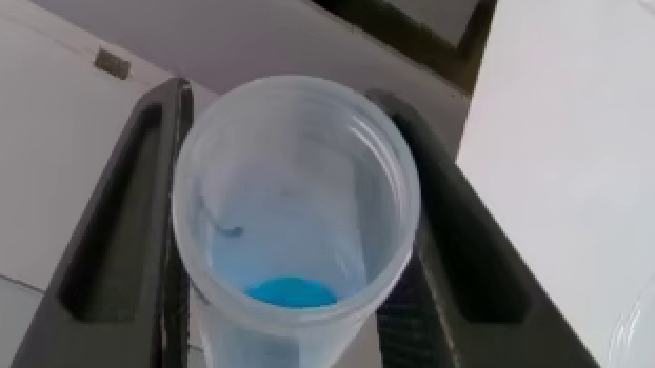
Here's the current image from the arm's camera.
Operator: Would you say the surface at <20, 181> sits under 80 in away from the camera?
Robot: Yes.
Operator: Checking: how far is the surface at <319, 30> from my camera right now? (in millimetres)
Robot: 1096 mm.
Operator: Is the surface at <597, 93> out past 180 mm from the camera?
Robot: Yes.
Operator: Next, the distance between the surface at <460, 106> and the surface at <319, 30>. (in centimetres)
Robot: 29.4 cm.
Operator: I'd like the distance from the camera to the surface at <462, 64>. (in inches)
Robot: 68.9 in.
